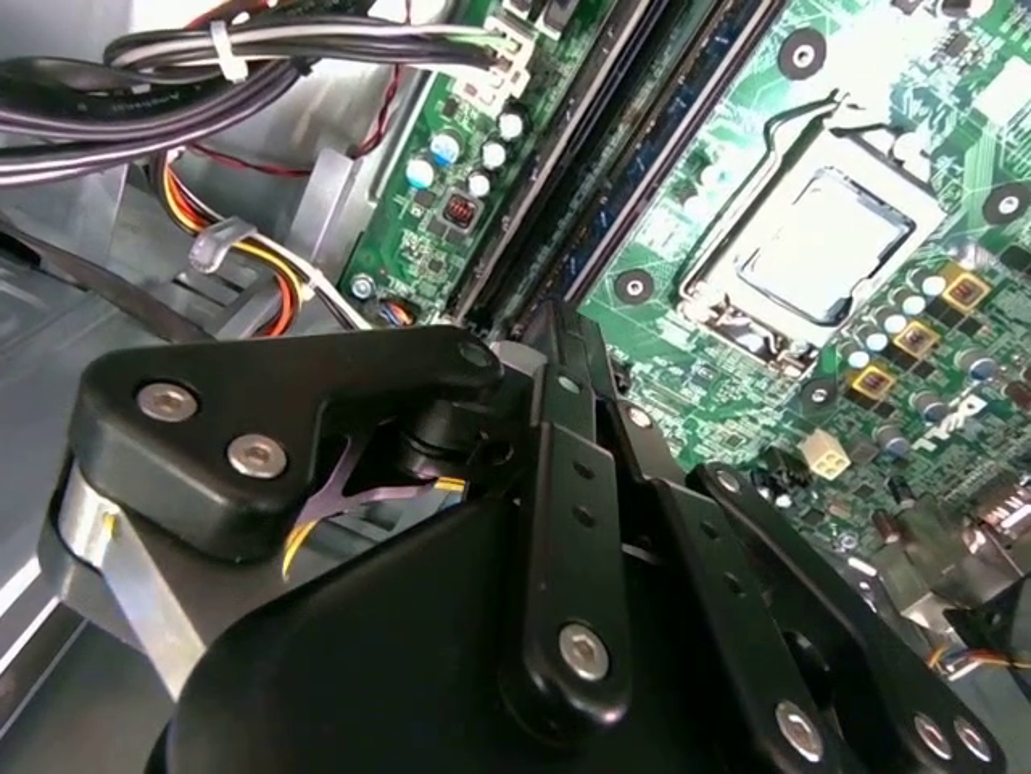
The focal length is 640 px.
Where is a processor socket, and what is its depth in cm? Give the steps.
Location: (828, 216)
Edge pixels: (749, 351), (880, 131)
Size in the image = sqrt((880 - 749)**2 + (351 - 131)**2) = 256 px
True size ~ 7.1 cm
Depth = focal length * true size / size in the image = 640 * 7.1 / 256 = 17.8 cm
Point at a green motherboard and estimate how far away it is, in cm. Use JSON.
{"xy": [814, 297], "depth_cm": 19.2}
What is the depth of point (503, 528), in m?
0.087
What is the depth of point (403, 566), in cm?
7.3
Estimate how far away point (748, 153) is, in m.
0.176
